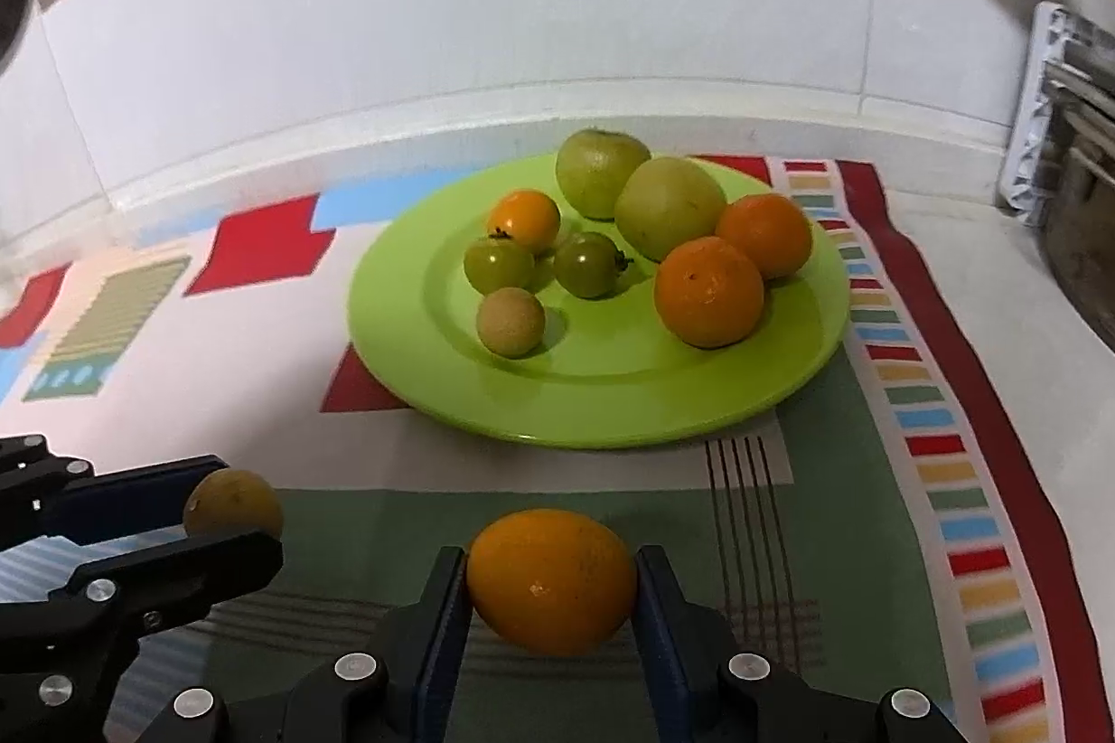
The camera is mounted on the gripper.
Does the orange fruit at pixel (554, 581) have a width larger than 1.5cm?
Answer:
yes
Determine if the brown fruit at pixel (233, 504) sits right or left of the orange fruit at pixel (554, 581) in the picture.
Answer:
left
